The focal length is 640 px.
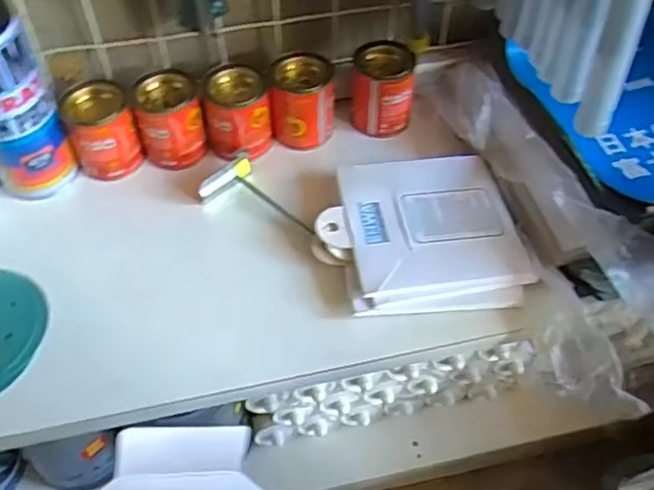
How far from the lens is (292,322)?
488 millimetres

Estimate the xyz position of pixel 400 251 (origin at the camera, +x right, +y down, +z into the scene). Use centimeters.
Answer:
(5.6, 0.5, 48.6)

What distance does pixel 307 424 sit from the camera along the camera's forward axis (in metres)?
0.707

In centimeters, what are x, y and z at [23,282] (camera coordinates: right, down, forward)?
(-23.1, 2.9, 48.8)

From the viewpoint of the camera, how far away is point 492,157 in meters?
0.547

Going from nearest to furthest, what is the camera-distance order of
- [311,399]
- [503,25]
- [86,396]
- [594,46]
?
[594,46]
[86,396]
[503,25]
[311,399]

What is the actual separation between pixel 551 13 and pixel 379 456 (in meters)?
0.489

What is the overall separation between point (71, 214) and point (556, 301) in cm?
40.1

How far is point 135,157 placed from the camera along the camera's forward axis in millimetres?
564

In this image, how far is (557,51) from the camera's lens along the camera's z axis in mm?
447

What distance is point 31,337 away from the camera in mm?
469

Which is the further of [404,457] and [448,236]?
[404,457]

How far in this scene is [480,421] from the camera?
72.7cm

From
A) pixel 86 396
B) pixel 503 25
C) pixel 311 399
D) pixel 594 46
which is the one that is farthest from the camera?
pixel 311 399

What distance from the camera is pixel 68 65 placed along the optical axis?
582mm

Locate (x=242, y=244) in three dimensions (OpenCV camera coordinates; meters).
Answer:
(-0.069, 0.000, 0.524)

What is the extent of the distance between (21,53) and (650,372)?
0.646 m

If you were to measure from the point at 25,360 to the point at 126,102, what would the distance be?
22.0cm

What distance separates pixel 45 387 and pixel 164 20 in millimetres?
312

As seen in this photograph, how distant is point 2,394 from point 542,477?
1.930 feet

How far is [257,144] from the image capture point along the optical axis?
0.575 m

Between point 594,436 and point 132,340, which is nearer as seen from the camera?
point 132,340
